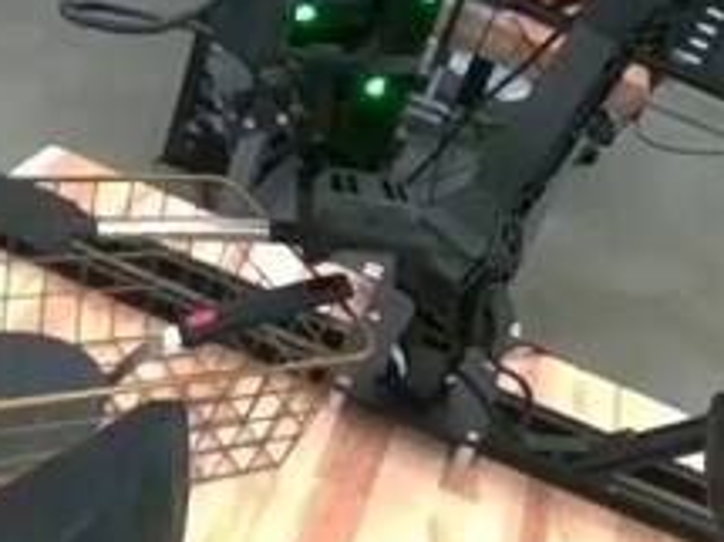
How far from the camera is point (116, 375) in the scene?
77.1 cm

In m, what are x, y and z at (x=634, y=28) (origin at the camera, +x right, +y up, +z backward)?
(0.183, 0.163, -0.731)

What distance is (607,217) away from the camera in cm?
391.4

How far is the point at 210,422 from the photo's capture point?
788 mm

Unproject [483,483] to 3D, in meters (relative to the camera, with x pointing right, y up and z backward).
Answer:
(0.093, -0.163, -0.840)

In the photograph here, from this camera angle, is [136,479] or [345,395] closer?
[136,479]

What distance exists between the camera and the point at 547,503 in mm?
845

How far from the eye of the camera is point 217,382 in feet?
2.606

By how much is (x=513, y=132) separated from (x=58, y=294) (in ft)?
1.233

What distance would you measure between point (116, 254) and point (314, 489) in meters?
0.286

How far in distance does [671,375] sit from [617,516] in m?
2.310

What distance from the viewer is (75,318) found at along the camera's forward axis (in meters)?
0.844

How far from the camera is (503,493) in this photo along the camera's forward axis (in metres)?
0.835

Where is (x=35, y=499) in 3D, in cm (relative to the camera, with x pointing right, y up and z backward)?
(-2.4, -1.7, -8.0)

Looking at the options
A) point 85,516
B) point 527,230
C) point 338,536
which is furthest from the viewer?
point 527,230

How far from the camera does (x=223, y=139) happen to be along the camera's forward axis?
3019 millimetres

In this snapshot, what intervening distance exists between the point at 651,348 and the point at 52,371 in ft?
8.644

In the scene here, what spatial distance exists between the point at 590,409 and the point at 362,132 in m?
0.441

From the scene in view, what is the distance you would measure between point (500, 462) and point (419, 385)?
9.0 cm

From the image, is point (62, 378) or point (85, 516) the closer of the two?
point (85, 516)

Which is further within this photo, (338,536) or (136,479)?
(338,536)

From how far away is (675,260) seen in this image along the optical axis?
3754 millimetres

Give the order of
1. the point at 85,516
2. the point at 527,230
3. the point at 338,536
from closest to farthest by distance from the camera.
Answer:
1. the point at 85,516
2. the point at 338,536
3. the point at 527,230
